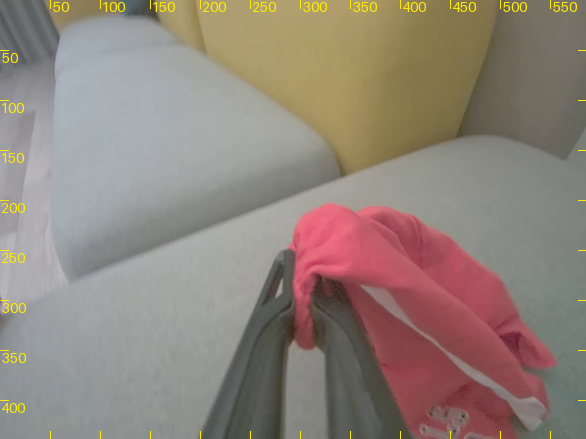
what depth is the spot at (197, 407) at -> About 237 mm.
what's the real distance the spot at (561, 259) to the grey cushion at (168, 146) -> About 656 mm.
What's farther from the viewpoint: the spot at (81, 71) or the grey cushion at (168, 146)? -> The spot at (81, 71).
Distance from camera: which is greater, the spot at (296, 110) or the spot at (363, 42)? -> The spot at (296, 110).
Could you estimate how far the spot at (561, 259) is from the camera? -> About 337 mm.
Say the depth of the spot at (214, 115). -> About 706 mm.
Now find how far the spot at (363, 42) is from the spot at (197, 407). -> About 596 mm.
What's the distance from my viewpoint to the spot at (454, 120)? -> About 679 mm.
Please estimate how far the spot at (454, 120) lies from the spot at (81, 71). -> About 1211 mm.
